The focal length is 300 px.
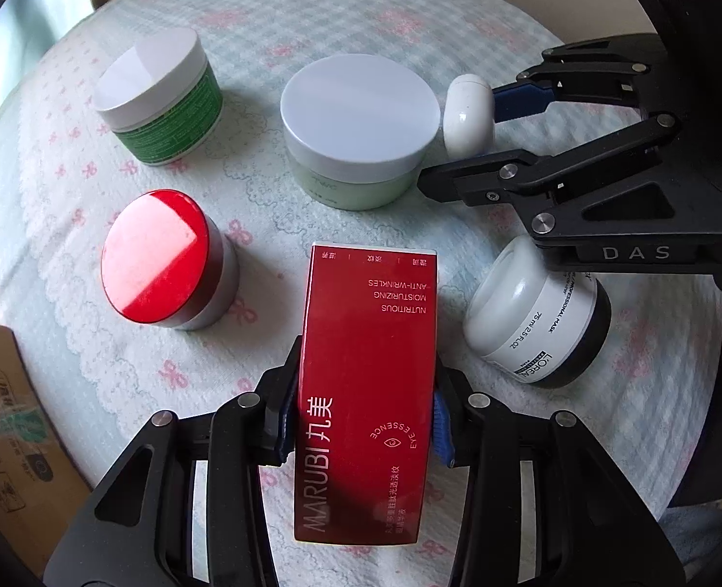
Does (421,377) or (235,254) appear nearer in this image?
(421,377)

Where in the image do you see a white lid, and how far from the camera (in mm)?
(357,127), 97 mm

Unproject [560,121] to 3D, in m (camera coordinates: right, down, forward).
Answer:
(0.144, -0.120, 0.152)

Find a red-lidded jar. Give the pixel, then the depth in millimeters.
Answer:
[163, 261], 85 millimeters

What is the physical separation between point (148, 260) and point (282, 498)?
11.1 centimetres

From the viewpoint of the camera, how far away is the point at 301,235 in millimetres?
129

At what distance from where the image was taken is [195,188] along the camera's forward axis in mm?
128

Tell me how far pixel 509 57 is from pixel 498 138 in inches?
4.14

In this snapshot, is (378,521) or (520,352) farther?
(520,352)

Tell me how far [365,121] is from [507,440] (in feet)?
0.369

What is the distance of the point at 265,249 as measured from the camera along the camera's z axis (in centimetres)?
12.7

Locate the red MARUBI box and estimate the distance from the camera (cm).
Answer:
(367,389), 8.3 cm

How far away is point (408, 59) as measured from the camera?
149 millimetres

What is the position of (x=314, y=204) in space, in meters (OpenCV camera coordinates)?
(-0.022, -0.040, 0.131)

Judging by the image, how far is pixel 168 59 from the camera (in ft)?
0.270

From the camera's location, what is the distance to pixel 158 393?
11.1cm

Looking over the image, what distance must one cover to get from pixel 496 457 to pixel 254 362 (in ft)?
0.321

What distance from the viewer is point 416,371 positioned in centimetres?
8.5

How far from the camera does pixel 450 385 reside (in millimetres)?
88

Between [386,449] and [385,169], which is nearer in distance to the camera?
[386,449]
